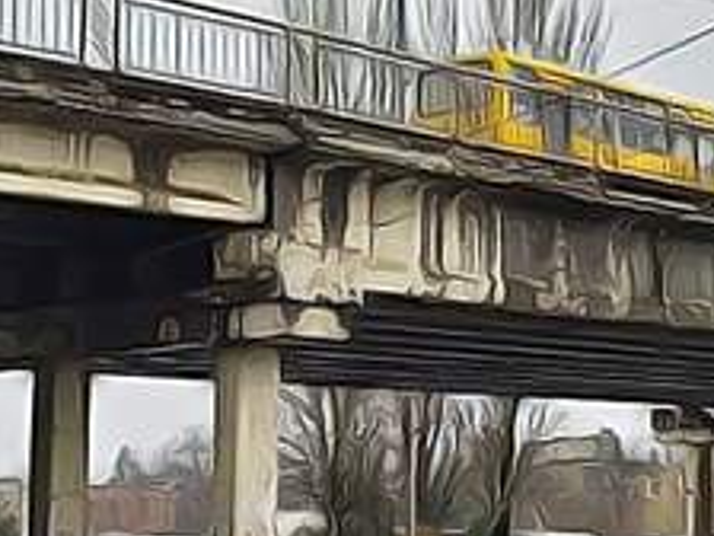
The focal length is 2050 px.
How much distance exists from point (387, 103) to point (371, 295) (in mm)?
2448

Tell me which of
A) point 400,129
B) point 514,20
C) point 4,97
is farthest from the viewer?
point 514,20

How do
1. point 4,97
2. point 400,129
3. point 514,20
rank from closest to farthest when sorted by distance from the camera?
1. point 4,97
2. point 400,129
3. point 514,20

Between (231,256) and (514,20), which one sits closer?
(231,256)

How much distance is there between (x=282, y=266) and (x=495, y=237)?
3600 mm

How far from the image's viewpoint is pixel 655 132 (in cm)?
2857

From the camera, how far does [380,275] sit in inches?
975

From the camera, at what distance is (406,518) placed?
209 ft

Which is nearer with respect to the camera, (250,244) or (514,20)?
(250,244)

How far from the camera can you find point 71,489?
27712 millimetres

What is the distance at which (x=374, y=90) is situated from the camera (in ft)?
82.8

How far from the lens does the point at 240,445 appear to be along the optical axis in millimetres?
24299

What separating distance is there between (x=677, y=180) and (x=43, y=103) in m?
10.7

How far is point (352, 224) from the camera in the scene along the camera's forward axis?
24593mm

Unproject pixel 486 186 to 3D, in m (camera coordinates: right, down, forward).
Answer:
(1.60, -1.01, 25.49)

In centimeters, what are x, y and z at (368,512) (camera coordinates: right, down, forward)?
(36, 794, 6644)

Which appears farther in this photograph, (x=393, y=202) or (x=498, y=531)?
(x=498, y=531)

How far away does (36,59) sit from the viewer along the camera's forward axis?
819 inches

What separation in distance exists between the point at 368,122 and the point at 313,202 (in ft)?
3.72

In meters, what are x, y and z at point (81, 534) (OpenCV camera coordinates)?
(-3.73, 3.60, 27.66)

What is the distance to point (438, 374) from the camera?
138ft

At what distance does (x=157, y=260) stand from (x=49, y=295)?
2.43 meters

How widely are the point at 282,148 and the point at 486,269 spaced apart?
3888 mm
